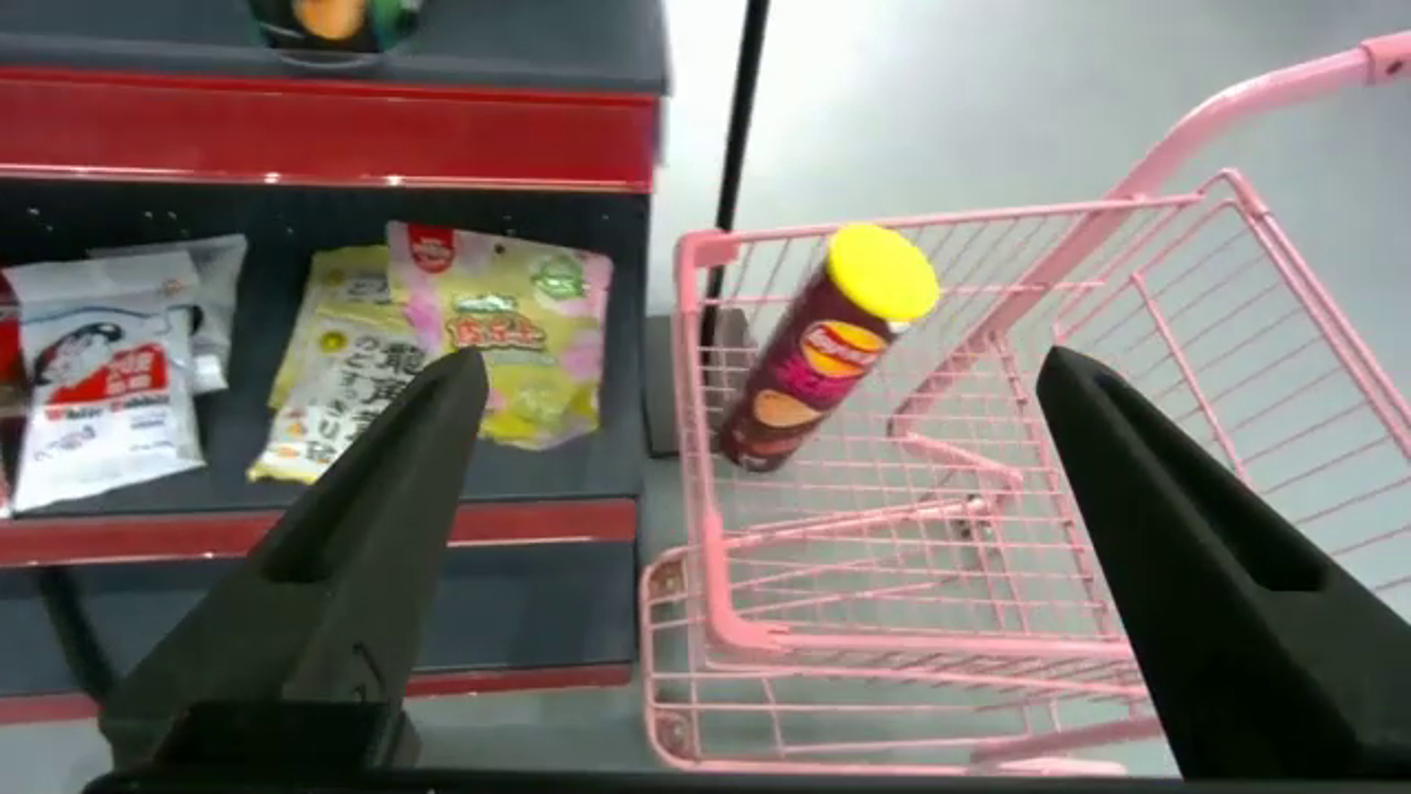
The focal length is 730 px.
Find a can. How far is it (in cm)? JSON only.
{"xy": [869, 294], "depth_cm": 40.8}
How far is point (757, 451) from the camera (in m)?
0.535
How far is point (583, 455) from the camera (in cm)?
65.9
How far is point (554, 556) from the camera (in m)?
1.004
